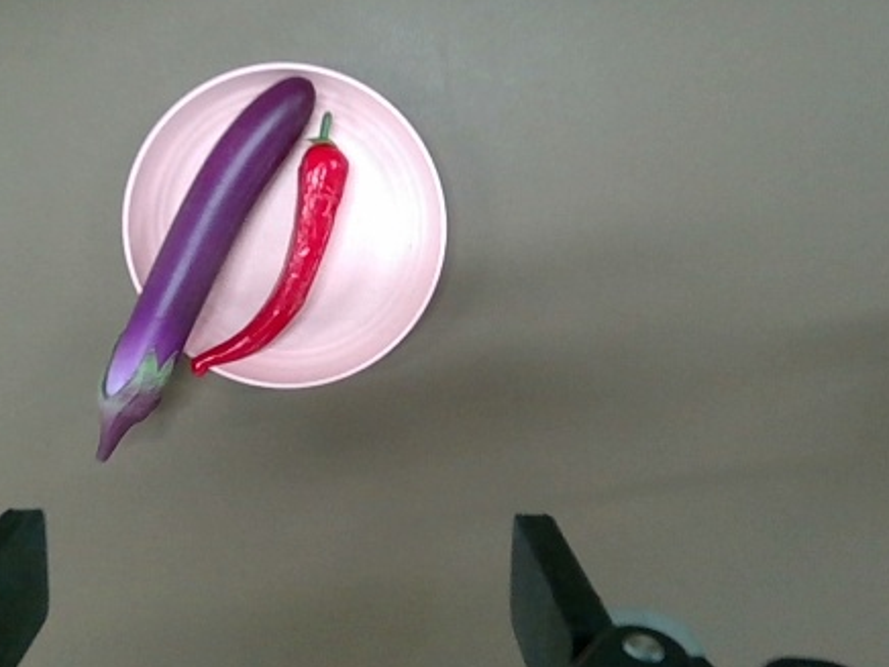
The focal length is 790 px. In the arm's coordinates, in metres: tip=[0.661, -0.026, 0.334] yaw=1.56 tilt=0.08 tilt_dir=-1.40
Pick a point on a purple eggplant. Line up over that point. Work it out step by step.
Purple eggplant: at (208, 233)
Spot straight below the gripper: (360, 275)
Gap right in the picture ≈ -0.084 m
Gap up in the picture ≈ 0.032 m
Picture right, in the arm's axes = (cos(yaw), sin(yaw)) = (cos(1.56), sin(1.56)) = (0.011, 1.000)
Picture up, in the arm's axes = (-sin(yaw), cos(yaw)) = (-1.000, 0.011)
Move = gap right × picture right + gap up × picture up = -0.084 × (0.011, 1.000) + 0.032 × (-1.000, 0.011) = (-0.033, -0.084) m
Target = tip + move = (0.661, -0.026) + (-0.033, -0.084) = (0.628, -0.110) m
Distance to move = √((-0.033)² + (-0.084)²) = 0.090 m
Already lined up (within 0.02 m)? 0.090 ≥ 0.02, so no
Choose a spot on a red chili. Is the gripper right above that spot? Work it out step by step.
Red chili: at (302, 245)
Spot straight below the gripper: (360, 275)
Gap right in the picture ≈ -0.033 m
Gap up in the picture ≈ 0.022 m
Picture right, in the arm's axes = (cos(yaw), sin(yaw)) = (cos(1.56), sin(1.56)) = (0.011, 1.000)
Picture up, in the arm's axes = (-sin(yaw), cos(yaw)) = (-1.000, 0.011)
Move = gap right × picture right + gap up × picture up = -0.033 × (0.011, 1.000) + 0.022 × (-1.000, 0.011) = (-0.022, -0.033) m
Target = tip + move = (0.661, -0.026) + (-0.022, -0.033) = (0.639, -0.059) m
Distance to move = √((-0.022)² + (-0.033)²) = 0.040 m
Lined up (within 0.02 m)? 0.040 ≥ 0.02, so no
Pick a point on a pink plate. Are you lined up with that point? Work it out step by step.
Pink plate: at (392, 245)
Spot straight below the gripper: (360, 275)
Gap right in the picture ≈ 0.020 m
Gap up in the picture ≈ 0.019 m
Picture right, in the arm's axes = (cos(yaw), sin(yaw)) = (cos(1.56), sin(1.56)) = (0.011, 1.000)
Picture up, in the arm's axes = (-sin(yaw), cos(yaw)) = (-1.000, 0.011)
Move = gap right × picture right + gap up × picture up = 0.020 × (0.011, 1.000) + 0.019 × (-1.000, 0.011) = (-0.019, 0.020) m
Target = tip + move = (0.661, -0.026) + (-0.019, 0.020) = (0.642, -0.006) m
Distance to move = √((-0.019)² + 0.020²) = 0.028 m
Lined up (within 0.02 m)? 0.028 ≥ 0.02, so no
